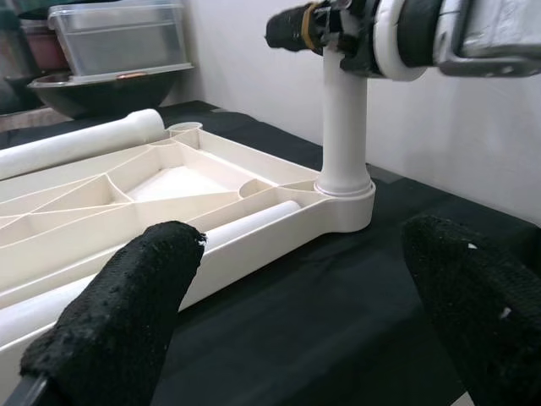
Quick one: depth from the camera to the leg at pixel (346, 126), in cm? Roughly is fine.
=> 28 cm
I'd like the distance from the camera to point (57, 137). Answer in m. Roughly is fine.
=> 0.43 m
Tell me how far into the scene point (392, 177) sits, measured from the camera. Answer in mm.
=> 435 mm
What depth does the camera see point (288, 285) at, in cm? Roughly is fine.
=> 26 cm
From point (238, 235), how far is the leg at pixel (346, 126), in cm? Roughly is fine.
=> 12 cm
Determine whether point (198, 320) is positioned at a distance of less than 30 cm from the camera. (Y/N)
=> Y
